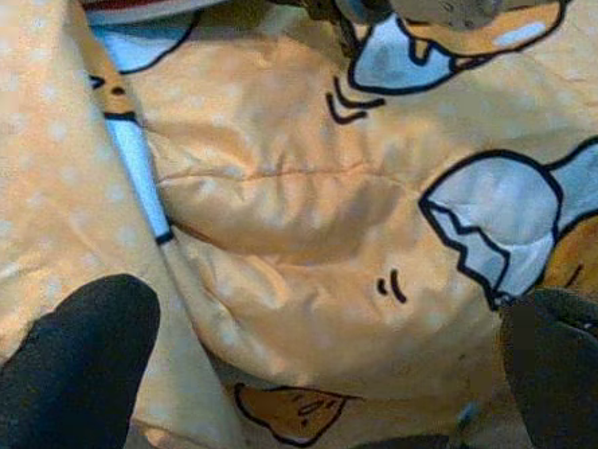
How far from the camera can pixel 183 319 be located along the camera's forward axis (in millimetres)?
340

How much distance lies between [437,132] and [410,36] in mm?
88

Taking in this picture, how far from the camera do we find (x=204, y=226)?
0.369 m

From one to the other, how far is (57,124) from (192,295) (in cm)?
13.5

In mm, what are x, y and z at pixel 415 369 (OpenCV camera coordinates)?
(95, 118, 438)

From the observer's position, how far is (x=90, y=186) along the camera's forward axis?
32.7 cm

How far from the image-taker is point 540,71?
431 millimetres

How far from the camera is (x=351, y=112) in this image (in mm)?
407

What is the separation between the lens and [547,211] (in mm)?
404

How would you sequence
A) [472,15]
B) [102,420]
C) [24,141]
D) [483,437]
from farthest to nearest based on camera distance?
[483,437] → [24,141] → [472,15] → [102,420]

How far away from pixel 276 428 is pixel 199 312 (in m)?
0.255

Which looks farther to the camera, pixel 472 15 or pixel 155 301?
pixel 472 15

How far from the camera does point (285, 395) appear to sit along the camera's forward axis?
0.532m

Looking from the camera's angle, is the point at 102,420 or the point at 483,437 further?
the point at 483,437

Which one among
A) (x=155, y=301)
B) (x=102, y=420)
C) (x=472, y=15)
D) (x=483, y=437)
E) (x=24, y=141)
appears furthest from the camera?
(x=483, y=437)

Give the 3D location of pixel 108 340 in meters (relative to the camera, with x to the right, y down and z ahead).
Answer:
(-0.028, 0.017, 0.077)

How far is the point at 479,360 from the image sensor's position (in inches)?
18.36

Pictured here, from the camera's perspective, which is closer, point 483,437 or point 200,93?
point 200,93

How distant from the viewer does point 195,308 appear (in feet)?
1.146

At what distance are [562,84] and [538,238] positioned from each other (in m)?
0.121

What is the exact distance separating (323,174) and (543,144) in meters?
0.164

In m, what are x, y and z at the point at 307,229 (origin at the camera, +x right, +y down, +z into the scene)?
(0.005, 0.004, 0.376)

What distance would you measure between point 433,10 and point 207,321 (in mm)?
228
